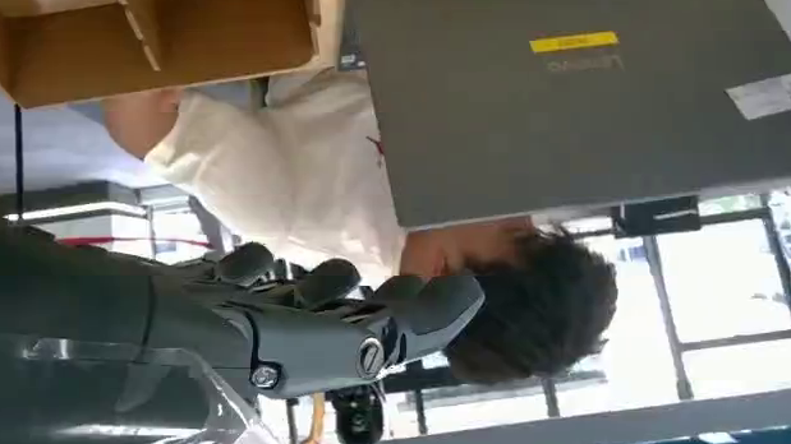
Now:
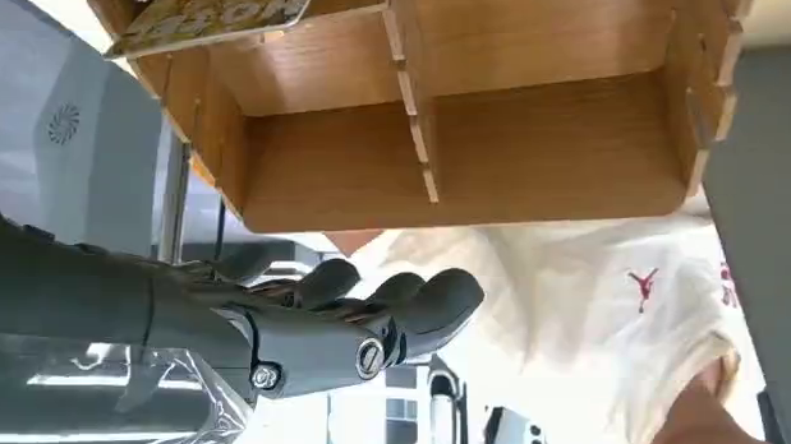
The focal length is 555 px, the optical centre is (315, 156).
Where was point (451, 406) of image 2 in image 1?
hidden
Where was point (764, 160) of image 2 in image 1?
[397, 35]
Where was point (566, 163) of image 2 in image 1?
[242, 38]
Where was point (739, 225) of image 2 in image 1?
[379, 79]
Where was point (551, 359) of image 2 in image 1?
[314, 213]
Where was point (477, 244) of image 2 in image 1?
[251, 131]
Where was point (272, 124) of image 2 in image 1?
[28, 24]
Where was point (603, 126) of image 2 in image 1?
[265, 12]
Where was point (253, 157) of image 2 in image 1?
[16, 50]
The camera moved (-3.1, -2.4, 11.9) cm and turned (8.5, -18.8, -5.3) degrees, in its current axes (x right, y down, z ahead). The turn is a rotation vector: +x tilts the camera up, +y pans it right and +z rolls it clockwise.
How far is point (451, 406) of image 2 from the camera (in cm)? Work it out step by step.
Same point in image 1: hidden, so can't triangulate
Estimated depth ~ 190.0 cm
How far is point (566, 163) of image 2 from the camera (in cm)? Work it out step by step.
Same point in image 1: (242, 38)
Lens distortion: small
With the camera's turn undone = (242, 38) rotated by (-8.5, 18.8, 5.3) degrees = (433, 124)
Shift in x = 433 - 566 = -133 px
Pixels from centre = 433 - 315 = 118 px
Depth = (focal length * move right - pixels from centre * move ahead) / shift = (555 * (-3.1) - 118 * 11.9) / (-133) = (-1720.5 - 1404.2) / (-133) = -3124.7 / (-133) = 23.5 cm
